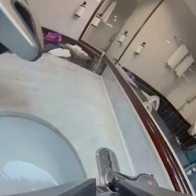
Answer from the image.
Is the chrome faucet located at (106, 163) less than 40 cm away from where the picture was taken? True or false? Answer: true
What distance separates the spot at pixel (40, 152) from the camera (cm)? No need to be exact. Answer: 20 cm
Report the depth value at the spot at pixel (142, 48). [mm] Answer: 1259 mm
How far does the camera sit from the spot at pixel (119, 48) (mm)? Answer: 1280 mm
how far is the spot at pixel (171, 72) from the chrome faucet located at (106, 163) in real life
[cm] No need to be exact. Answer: 172 cm
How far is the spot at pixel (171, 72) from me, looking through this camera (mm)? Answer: 1426 mm
